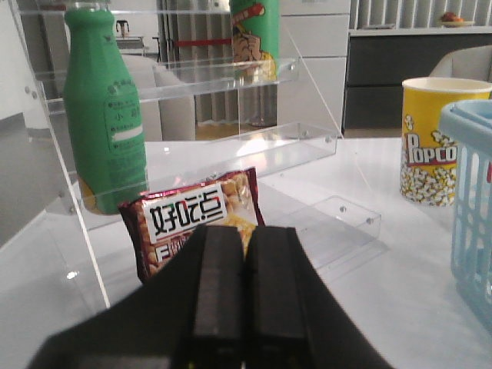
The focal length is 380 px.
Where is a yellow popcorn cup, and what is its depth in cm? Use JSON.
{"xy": [427, 173], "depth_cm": 56.6}
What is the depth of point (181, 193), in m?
0.348
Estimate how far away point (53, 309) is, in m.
0.392
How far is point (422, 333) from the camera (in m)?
0.348
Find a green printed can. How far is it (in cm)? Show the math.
Location: (255, 18)
Edges: (233, 39), (278, 39)
Size in pixels = 278 - 233 = 45 px
Real size ≈ 6.1 cm
Depth = focal length · real size / size in pixels = 380 · 6.1 / 45 = 51.5 cm
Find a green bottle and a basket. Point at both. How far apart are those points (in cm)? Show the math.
Green bottle: pixel (100, 92), depth ≈ 32.7 cm
Basket: pixel (465, 122), depth ≈ 32.3 cm
Gap in the image plane ≈ 31.3 cm
Depth gap = 32.7 - 32.3 = 0.4 cm
Total distance = √(gap in the image plane² + depth gap²) = √(31.3² + 0.4²) = 31.3 cm
